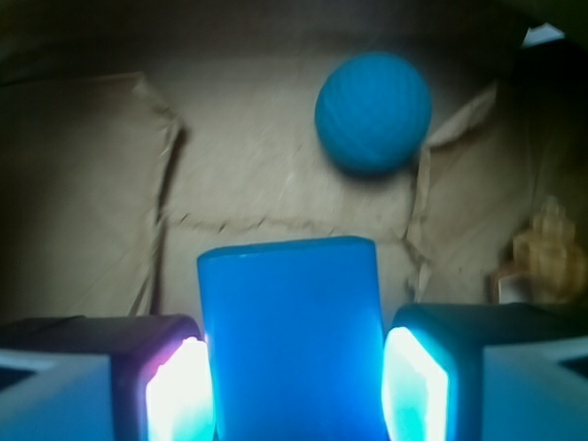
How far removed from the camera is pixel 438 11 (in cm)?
12.1

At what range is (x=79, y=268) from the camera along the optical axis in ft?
0.422

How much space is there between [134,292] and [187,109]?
80 millimetres

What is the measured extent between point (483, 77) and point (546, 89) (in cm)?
2.5

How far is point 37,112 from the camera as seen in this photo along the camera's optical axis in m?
0.132

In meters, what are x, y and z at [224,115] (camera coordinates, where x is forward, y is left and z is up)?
(0.135, 0.029, 0.044)

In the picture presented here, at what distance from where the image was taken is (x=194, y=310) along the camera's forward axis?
0.129 metres

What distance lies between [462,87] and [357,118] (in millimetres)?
63

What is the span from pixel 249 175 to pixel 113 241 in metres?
0.063

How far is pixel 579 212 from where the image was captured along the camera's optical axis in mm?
115

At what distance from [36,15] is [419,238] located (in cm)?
17.6

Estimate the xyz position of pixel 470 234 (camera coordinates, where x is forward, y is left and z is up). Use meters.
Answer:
(0.130, -0.072, -0.006)

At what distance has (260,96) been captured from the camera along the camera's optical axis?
0.135m

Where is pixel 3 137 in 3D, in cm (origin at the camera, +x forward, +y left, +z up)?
(13.1, 13.2, 3.8)

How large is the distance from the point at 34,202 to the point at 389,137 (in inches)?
5.83

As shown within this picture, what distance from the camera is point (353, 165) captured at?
11.5cm

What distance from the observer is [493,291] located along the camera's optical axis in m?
0.125

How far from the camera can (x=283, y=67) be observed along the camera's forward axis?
136 mm
